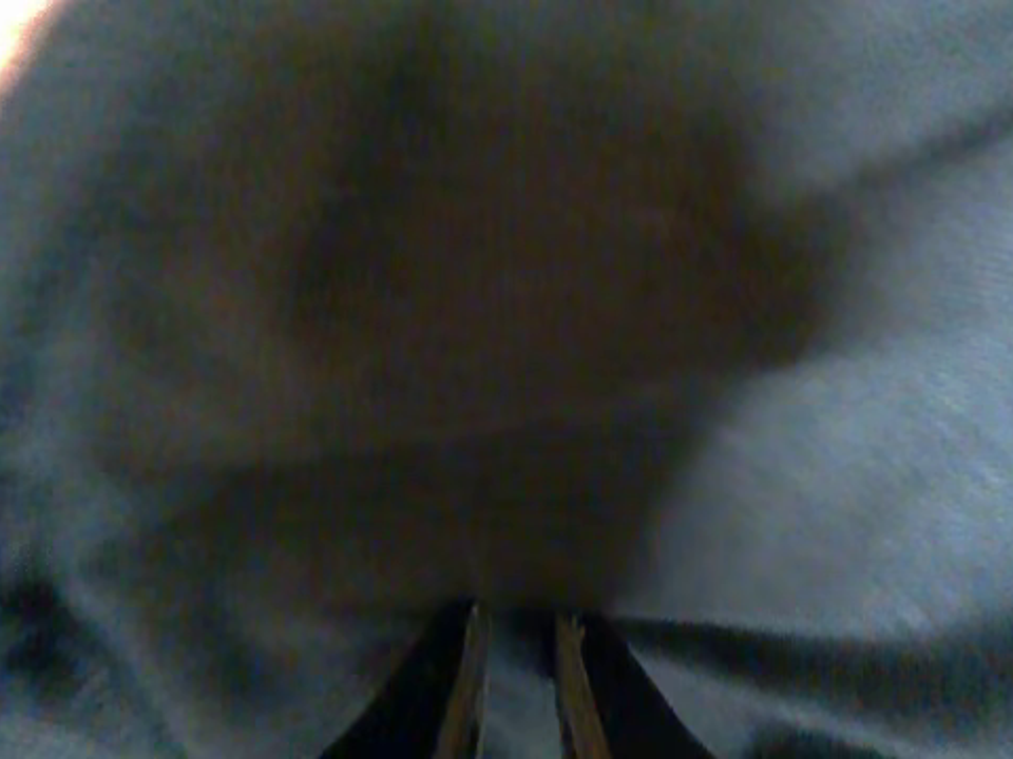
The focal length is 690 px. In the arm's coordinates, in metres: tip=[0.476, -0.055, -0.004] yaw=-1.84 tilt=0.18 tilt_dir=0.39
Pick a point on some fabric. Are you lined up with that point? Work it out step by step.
Fabric: at (908, 591)
Where the gripper would land: (522, 613)
Gap right in the picture ~ 0.052 m
Gap up in the picture ~ 0.007 m
Picture right, in the arm's axes = (cos(yaw), sin(yaw)) = (cos(-1.84), sin(-1.84)) = (-0.266, -0.964)
Picture up, in the arm's axes = (-sin(yaw), cos(yaw)) = (0.964, -0.266)
Move = gap right * picture right + gap up * picture up = 0.052 * (-0.266, -0.964) + 0.007 * (0.964, -0.266) = (-0.007, -0.052) m
New position = tip + move = (0.476, -0.055) + (-0.007, -0.052) = (0.469, -0.107) m
Length of the move = sqrt((-0.007)**2 + (-0.052)**2) = 0.052 m
Lined up (within 0.02 m)? 0.052 >= 0.02, so no
